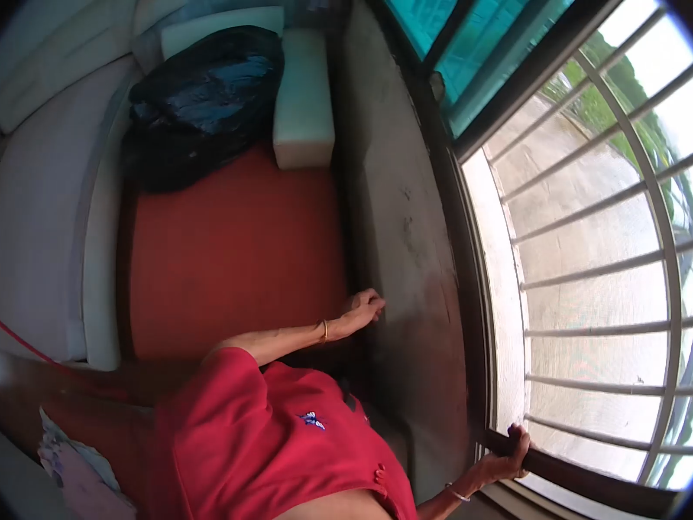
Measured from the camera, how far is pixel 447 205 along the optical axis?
0.515m

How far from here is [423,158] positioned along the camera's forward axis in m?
0.588

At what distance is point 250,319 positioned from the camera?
87.6cm

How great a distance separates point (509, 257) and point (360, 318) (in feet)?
1.308

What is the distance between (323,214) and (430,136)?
58.5 cm

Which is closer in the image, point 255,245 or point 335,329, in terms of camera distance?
point 335,329

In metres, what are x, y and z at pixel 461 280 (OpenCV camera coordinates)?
(0.221, 0.039, 0.483)

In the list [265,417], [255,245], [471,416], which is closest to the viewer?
[265,417]

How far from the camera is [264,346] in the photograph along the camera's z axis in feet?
1.277

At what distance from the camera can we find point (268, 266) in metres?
0.954

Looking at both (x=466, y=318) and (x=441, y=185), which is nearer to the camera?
(x=466, y=318)

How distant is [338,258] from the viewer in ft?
3.400

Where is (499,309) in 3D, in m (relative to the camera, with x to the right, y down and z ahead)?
(0.340, 0.109, 0.521)

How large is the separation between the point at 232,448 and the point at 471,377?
451 millimetres

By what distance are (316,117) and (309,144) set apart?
0.108 m

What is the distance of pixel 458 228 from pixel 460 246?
0.033m

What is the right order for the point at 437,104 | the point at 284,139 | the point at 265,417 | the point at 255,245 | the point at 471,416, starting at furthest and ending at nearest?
the point at 255,245, the point at 284,139, the point at 437,104, the point at 471,416, the point at 265,417

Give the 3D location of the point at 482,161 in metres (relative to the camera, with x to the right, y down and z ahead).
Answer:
(0.363, -0.263, 0.618)

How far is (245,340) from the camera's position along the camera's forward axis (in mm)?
376

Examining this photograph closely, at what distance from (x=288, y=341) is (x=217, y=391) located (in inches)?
8.37

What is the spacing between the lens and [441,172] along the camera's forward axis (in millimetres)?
515

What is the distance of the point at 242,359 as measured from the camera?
0.300 meters

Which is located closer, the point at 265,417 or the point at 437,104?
the point at 265,417
